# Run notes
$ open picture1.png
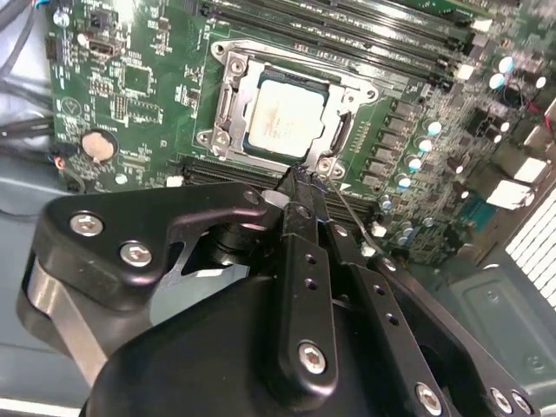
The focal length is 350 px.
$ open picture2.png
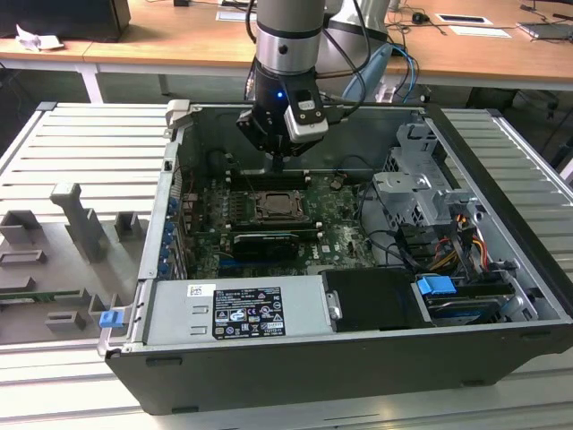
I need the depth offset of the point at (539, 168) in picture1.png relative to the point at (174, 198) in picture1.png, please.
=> 11.5 cm
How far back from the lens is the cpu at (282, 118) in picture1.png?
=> 21.1 cm
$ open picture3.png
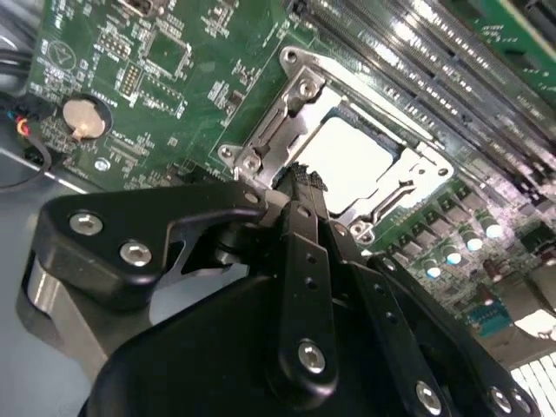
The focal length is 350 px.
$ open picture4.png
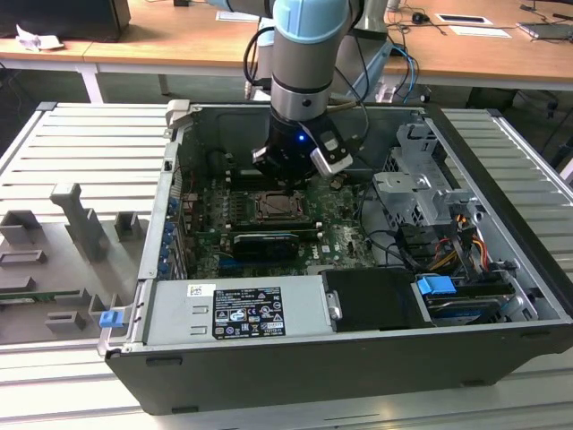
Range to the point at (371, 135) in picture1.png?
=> 22.5 cm
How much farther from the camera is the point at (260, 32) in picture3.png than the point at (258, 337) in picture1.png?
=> 7.2 cm
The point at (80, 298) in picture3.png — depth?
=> 6.7 cm
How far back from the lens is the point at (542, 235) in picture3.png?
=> 18.5 cm
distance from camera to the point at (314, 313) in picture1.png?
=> 7.3 cm
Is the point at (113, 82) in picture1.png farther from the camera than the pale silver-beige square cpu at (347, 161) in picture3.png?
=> Yes
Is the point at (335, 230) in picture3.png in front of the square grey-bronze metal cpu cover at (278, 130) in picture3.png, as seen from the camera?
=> Yes
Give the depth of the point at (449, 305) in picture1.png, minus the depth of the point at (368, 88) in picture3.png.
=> 7.9 cm
